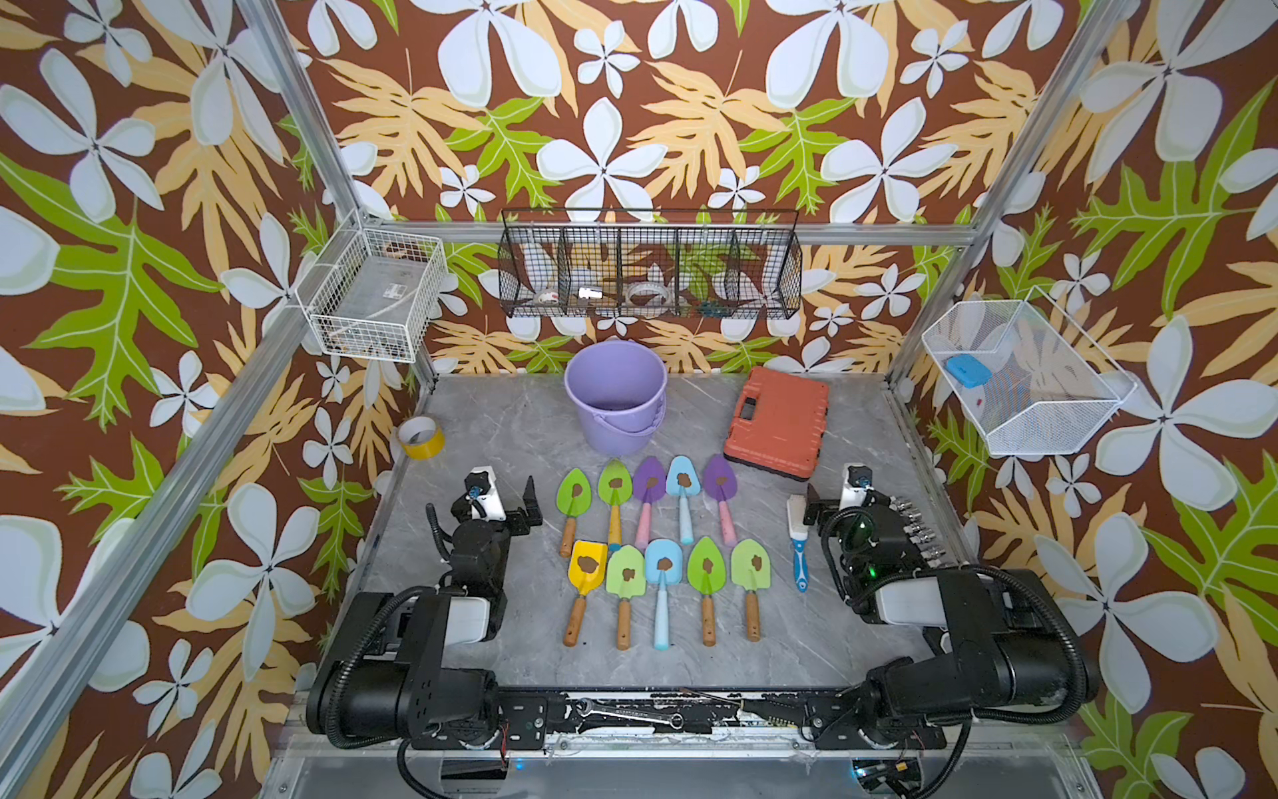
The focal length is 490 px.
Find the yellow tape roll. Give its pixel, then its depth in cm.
(421, 439), 110.8 cm
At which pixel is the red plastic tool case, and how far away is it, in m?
(778, 423), 1.059 m
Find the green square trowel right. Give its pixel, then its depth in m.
(751, 567), 0.918 m
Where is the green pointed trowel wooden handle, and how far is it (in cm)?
(706, 568), 91.2 cm
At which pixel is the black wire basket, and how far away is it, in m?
(728, 264), 0.981 m
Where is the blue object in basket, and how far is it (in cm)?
(968, 369), 87.4 cm
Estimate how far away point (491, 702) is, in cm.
67.6
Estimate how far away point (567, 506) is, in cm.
99.4
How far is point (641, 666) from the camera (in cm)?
81.5
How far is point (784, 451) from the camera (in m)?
1.02
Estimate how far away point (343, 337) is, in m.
0.78
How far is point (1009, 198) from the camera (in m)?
0.87
